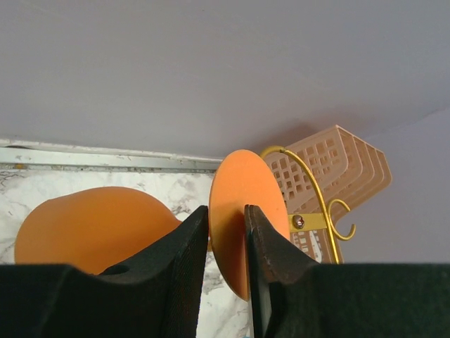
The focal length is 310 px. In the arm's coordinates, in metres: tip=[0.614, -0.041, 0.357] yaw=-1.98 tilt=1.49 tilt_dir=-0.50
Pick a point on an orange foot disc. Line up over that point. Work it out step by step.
Orange foot disc: pixel (245, 183)
Where the gripper would land: (225, 211)
Error right in the image ≈ 0.007 m
Error up in the image ≈ 0.015 m
Image right, in the arm's axes = (cos(yaw), sin(yaw)) = (cos(-1.98), sin(-1.98)) = (-0.398, -0.917)
Image up, in the arm's axes = (-sin(yaw), cos(yaw)) = (0.917, -0.398)
Move = error right * image right + error up * image up = 0.007 * (-0.398, -0.917) + 0.015 * (0.917, -0.398) = (0.011, -0.012) m
New position = tip + move = (0.614, -0.041) + (0.011, -0.012) = (0.625, -0.053) m
Distance to move = sqrt(0.011^2 + (-0.012)^2) = 0.016 m
Already lined up (within 0.02 m)? 0.016 < 0.02, so yes
